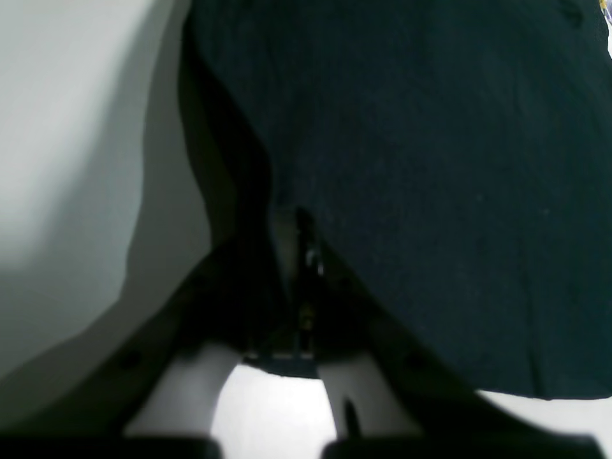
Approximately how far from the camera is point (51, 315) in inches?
3.30

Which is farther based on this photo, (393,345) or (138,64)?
(138,64)

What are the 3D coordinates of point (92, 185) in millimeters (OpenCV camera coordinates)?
(-61, -13, 93)

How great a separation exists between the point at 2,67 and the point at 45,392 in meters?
0.09

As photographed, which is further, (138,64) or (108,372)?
(138,64)

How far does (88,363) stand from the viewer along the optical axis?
0.285 feet

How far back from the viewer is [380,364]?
0.06m

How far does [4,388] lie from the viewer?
0.08 m

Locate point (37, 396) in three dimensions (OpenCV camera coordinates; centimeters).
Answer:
(-6.8, 4.2, 8.0)

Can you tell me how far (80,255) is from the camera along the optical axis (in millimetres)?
90

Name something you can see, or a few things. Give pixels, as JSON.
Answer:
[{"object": "cloth", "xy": [433, 191]}]

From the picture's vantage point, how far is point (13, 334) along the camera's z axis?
0.259 ft

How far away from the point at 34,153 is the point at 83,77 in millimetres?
27

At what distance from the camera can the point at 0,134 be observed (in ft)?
0.27

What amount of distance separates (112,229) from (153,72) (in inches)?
2.07

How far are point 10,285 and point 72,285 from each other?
0.01 meters

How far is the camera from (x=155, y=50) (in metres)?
0.11
